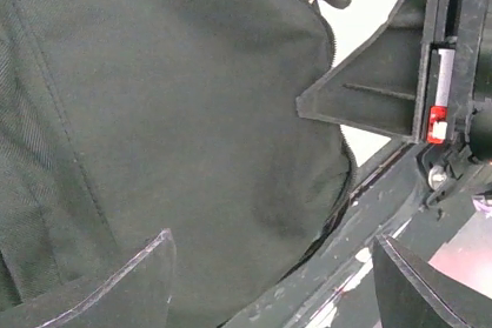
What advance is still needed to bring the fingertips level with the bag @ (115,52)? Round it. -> The bag @ (115,52) lies ahead of the gripper tips, along the gripper axis, by 6 inches.
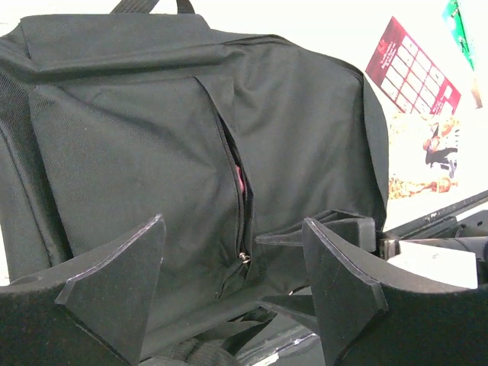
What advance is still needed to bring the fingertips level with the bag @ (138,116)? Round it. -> The bag @ (138,116) lies ahead of the gripper tips, along the gripper axis, by 5 inches.
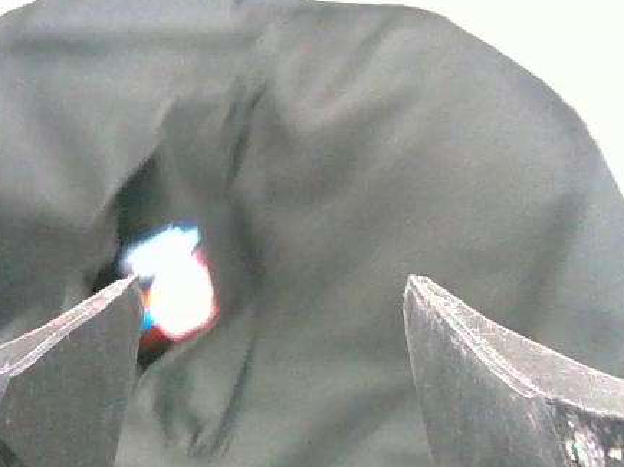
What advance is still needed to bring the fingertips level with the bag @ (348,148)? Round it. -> The bag @ (348,148) lies ahead of the gripper tips, along the gripper axis, by 5 inches.
